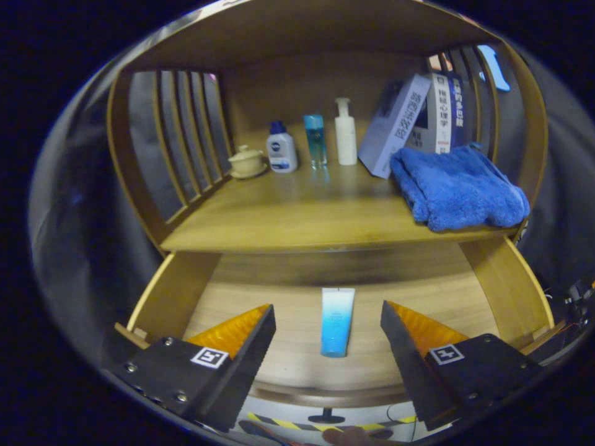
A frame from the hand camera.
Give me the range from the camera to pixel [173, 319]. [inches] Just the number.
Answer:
9
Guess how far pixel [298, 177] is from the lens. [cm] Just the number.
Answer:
41
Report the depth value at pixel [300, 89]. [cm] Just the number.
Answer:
39
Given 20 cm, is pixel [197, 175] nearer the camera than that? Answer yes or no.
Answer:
no
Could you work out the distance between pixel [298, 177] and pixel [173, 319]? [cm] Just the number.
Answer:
38
